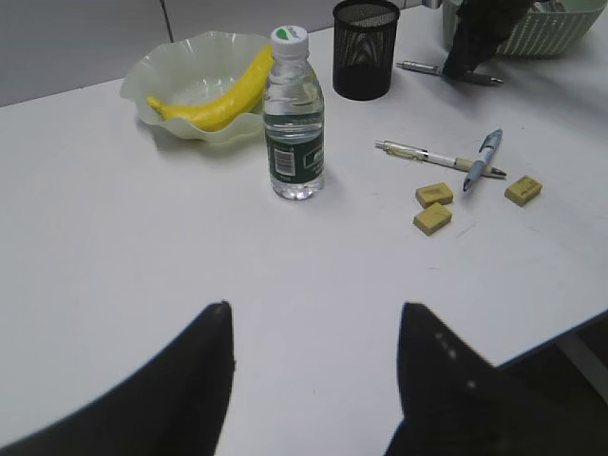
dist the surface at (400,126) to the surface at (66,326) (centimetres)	41
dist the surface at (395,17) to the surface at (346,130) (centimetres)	15
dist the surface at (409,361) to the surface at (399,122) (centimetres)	50
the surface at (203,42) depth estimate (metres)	0.63
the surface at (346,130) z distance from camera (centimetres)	57
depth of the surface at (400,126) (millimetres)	573
